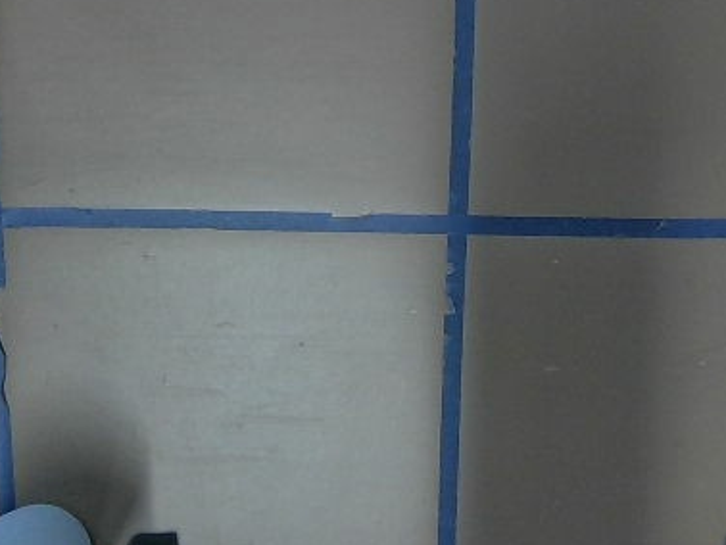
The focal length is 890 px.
The scene depth at the point at column 96, row 327 is 47.3 centimetres.
The distance separating the point at column 411, row 403 and the point at column 96, row 327 is roughly 17.1 centimetres.
The z-distance from the camera to the point at column 346, row 225 is 45.3 centimetres.
The distance between the lens and the point at column 411, row 403 is 47.0 centimetres.
The scene depth at the point at column 600, row 499 is 47.3 centimetres.
